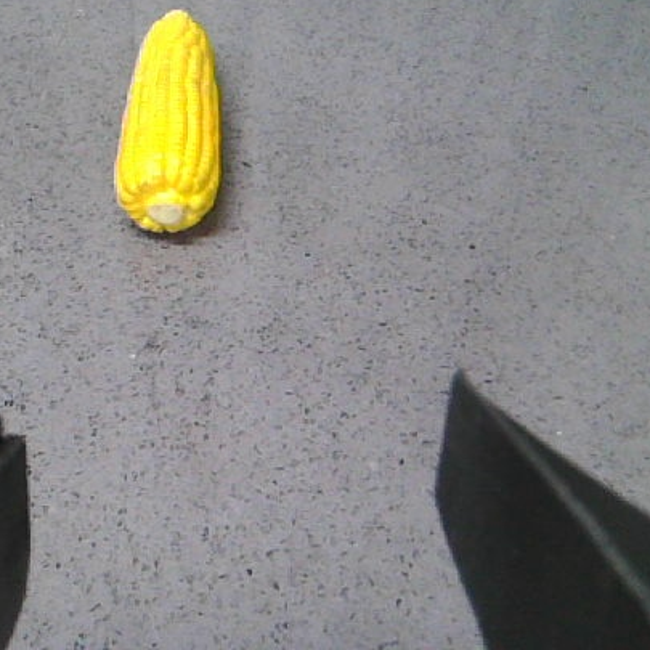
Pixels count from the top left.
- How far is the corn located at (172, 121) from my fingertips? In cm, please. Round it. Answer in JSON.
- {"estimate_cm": 29}
